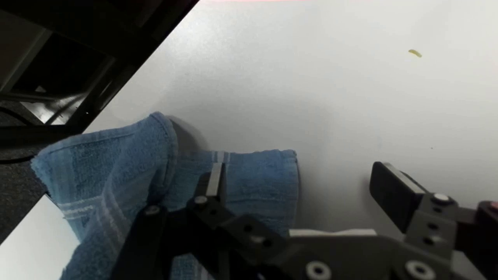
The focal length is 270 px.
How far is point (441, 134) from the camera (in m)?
0.21
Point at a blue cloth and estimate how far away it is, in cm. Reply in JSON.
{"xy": [113, 170], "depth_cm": 16.9}
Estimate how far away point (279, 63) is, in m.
0.21
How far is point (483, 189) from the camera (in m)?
0.21
